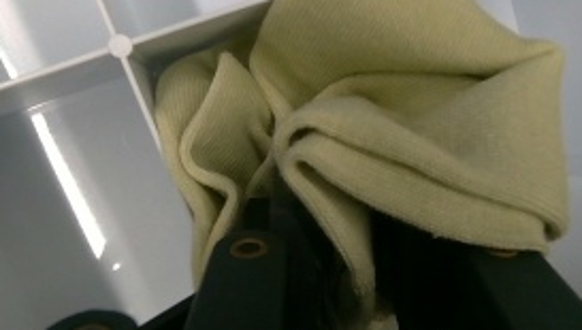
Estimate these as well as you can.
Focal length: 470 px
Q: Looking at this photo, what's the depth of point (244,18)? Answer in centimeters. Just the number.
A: 7.6
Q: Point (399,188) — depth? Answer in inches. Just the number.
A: 2.6
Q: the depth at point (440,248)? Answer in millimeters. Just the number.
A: 71
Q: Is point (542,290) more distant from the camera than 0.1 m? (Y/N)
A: N
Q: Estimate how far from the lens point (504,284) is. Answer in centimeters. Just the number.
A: 6.0
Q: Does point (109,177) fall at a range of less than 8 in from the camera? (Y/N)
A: Y
